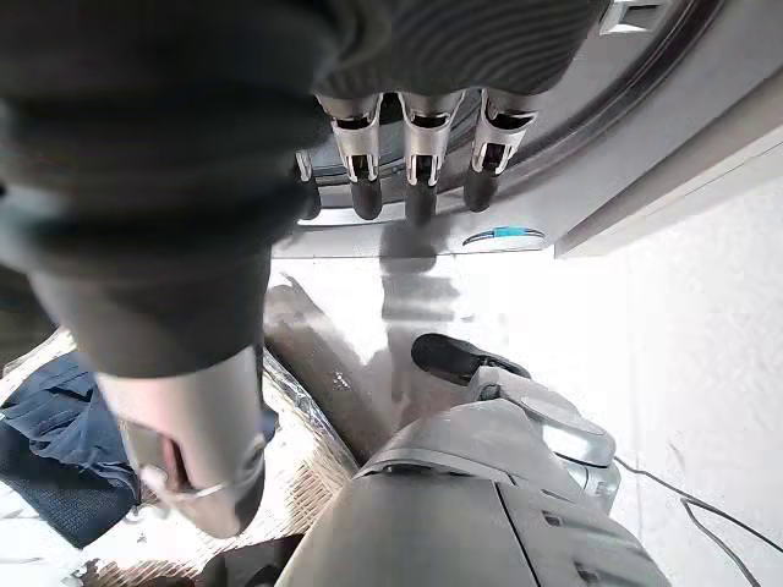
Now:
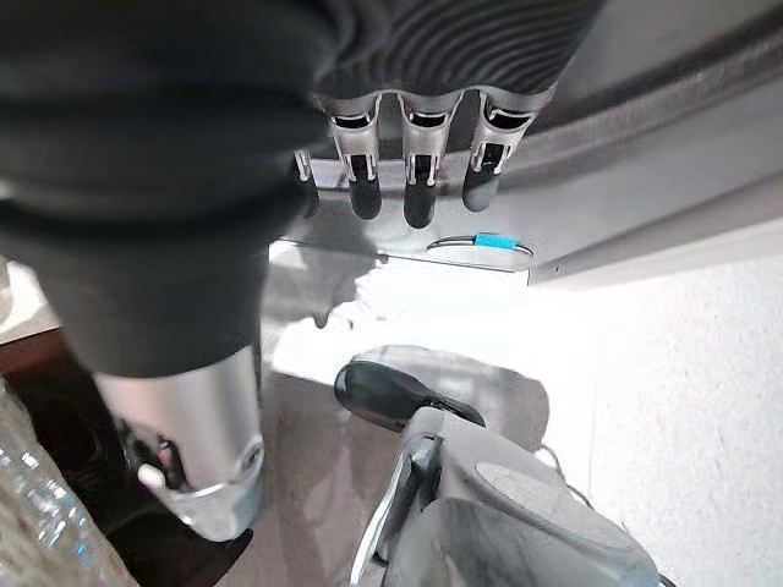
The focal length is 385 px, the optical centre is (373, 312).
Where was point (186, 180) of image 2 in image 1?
on the gripper
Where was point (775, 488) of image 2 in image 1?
out of view
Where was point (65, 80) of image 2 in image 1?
on the gripper
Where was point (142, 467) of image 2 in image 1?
on the gripper
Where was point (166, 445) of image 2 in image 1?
on the gripper
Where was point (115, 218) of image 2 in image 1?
on the gripper
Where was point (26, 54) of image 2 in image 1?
on the gripper
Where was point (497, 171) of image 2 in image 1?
on the gripper
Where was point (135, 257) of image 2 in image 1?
on the gripper
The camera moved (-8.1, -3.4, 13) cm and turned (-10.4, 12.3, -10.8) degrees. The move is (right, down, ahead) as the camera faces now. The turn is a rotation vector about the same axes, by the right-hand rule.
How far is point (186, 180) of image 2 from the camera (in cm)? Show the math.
Match in image 1: it moves with the camera, so can't triangulate
Depth ~ 5.3 cm
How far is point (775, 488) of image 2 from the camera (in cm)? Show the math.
Match in image 1: out of view, so can't triangulate
Depth ~ 50.7 cm
